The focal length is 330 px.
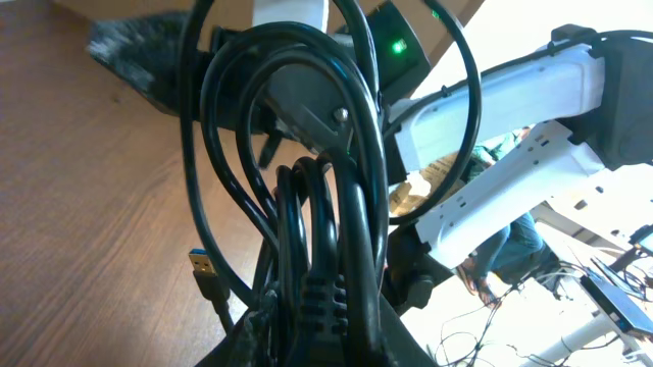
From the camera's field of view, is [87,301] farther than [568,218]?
No

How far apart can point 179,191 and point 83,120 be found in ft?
0.613

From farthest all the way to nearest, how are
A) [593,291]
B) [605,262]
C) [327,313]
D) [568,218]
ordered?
[568,218]
[605,262]
[593,291]
[327,313]

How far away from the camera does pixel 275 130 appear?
0.223m

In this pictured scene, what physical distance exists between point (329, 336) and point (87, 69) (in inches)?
29.02

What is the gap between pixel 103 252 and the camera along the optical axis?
0.369 m

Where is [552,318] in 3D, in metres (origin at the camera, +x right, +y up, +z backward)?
(1.548, -0.927, -2.255)

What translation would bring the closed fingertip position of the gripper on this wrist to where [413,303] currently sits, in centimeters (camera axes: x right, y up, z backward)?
(11.2, -11.9, -32.9)

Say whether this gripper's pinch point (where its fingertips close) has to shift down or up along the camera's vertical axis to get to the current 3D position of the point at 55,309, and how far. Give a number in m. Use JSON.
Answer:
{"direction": "down", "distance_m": 0.084}

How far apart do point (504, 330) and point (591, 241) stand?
1.435m

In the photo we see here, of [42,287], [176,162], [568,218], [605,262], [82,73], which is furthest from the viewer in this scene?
[568,218]

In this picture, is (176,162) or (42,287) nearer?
(42,287)

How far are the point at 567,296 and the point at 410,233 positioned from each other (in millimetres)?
3154

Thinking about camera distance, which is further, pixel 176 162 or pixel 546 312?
pixel 546 312

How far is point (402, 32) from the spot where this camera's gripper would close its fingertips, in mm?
224

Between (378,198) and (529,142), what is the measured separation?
0.340 m

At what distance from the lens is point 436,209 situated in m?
0.416

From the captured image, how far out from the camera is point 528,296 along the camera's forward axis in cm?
234.2

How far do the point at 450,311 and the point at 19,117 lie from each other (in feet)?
6.448

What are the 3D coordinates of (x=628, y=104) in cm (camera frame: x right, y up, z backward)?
(25.3, 6.7, -27.6)

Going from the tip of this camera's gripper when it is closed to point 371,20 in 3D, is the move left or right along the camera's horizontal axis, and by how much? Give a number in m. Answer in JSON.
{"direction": "right", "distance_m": 0.036}

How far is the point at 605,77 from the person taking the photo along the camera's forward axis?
0.277 meters

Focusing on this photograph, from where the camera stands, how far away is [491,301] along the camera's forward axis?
84.38 inches

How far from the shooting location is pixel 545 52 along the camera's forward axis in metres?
0.295

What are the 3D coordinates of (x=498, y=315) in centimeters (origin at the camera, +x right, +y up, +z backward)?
(101.0, -77.8, -194.2)

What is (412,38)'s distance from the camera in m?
0.253

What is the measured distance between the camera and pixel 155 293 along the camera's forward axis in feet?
1.198
